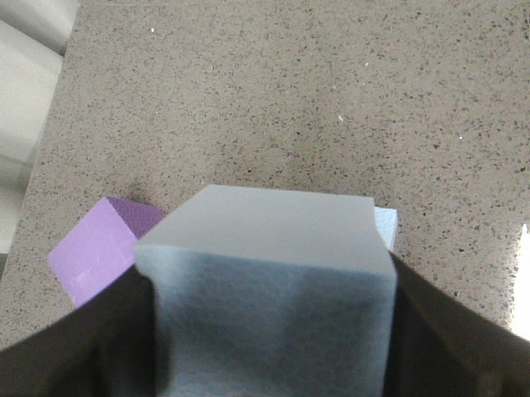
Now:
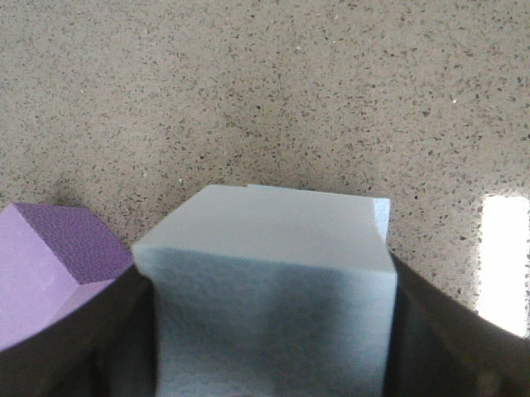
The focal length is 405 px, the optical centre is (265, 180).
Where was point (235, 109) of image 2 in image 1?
[279, 134]
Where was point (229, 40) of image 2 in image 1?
[278, 78]
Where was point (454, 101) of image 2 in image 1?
[460, 137]
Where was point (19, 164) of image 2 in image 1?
[102, 168]
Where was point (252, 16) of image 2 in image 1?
[298, 60]
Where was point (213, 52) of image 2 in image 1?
[264, 87]
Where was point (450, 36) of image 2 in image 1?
[459, 85]
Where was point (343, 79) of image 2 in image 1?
[369, 114]
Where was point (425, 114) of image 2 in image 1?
[435, 147]
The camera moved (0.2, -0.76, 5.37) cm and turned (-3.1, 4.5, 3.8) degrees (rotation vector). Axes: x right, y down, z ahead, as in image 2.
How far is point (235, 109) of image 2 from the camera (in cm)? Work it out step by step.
Match in image 1: (279, 134)
Lens distortion: small
Without the rotation = (279, 134) rotated by (3.1, -4.5, -3.8) degrees = (243, 112)
Shift in x = 243 - 235 = 8 px, too small to triangulate
Depth by eye: about 24.8 cm
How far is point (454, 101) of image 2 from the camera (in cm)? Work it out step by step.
Match in image 1: (460, 137)
Lens distortion: small
Without the rotation = (460, 137) rotated by (3.1, -4.5, -3.8) degrees = (420, 105)
Shift in x = 420 - 454 = -34 px
Pixels from centre = 420 - 265 = 155 px
Depth = (focal length * move right - pixels from centre * move ahead) / shift = (405 * 0.2 - 155 * 5.37) / (-34) = (81 - 832.35) / (-34) = -751.35 / (-34) = 22.1 cm
